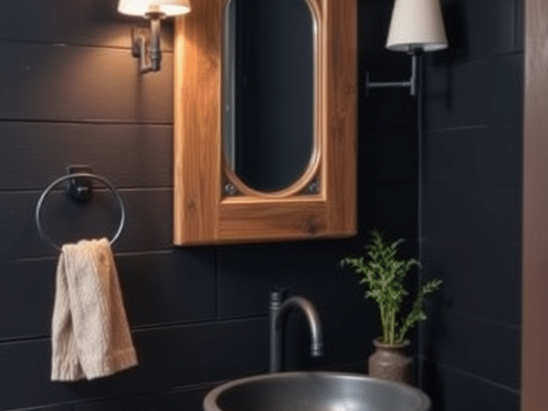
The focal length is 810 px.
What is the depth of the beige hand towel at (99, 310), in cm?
154.4
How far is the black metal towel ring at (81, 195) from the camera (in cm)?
161.0
